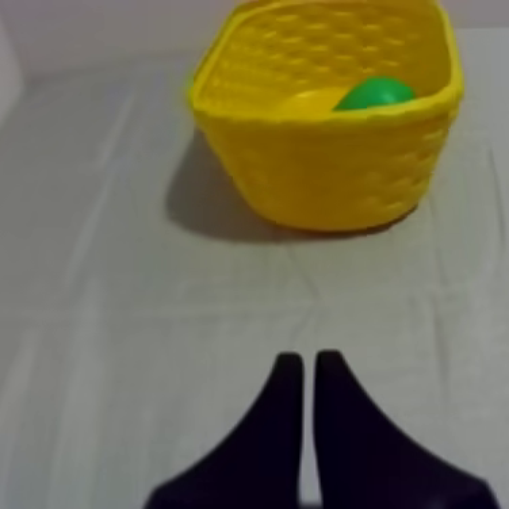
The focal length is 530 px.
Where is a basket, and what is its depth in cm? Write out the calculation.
Pixel: (321, 163)
Opposite edges: (194, 116), (455, 116)
Size in pixels = 455 − 194 = 261 px
Real size ≈ 17.3 cm
Depth = focal length × real size / size in pixels = 530 × 17.3 / 261 = 35.1 cm
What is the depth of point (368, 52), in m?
0.490
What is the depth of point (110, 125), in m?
0.558
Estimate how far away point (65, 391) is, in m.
0.317
